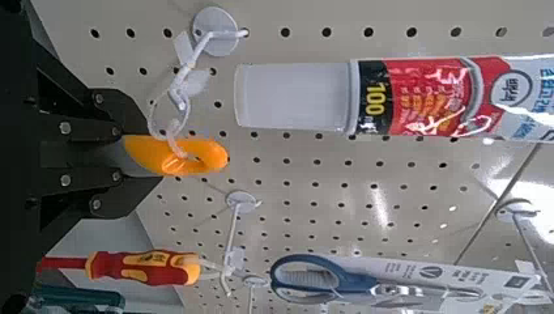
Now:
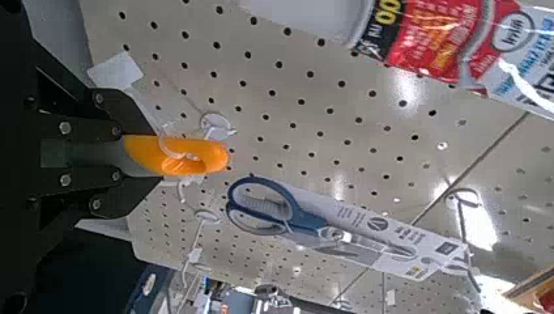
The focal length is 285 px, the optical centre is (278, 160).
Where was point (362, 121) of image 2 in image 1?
[383, 163]
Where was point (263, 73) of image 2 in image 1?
[273, 146]
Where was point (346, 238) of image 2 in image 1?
[403, 291]
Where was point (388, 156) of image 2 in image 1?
[421, 188]
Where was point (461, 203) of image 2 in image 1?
[516, 214]
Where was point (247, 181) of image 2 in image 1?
[287, 259]
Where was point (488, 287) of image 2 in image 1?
out of view
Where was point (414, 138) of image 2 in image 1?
[442, 165]
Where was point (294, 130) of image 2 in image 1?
[317, 188]
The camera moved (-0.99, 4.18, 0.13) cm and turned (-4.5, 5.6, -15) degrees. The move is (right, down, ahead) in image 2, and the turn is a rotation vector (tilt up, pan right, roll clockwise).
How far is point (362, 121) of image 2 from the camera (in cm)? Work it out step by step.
In image 1: (383, 163)
Lens distortion: small
Without the rotation = (383, 163) rotated by (4.5, -5.6, 15) degrees = (351, 164)
Parallax in y = 164 - 121 = 43 px
Pixels from centre = 164 - 160 = 4 px
Depth = (focal length * move down - pixels from centre * move ahead) / parallax = (285 * 4.18 - 4 * 0.13) / 43 = (1191.3 - 0.52) / 43 = 1190.78 / 43 = 27.7 cm
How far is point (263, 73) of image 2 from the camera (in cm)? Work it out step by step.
In image 1: (273, 146)
Lens distortion: small
Without the rotation = (273, 146) rotated by (4.5, -5.6, 15) degrees = (252, 119)
Parallax in y = 119 - 73 = 46 px
Pixels from centre = 119 - 160 = -41 px
Depth = (focal length * move down - pixels from centre * move ahead) / parallax = (285 * 4.18 - (-41) * 0.13) / 46 = (1191.3 - (-5.33)) / 46 = 1196.63 / 46 = 26.0 cm
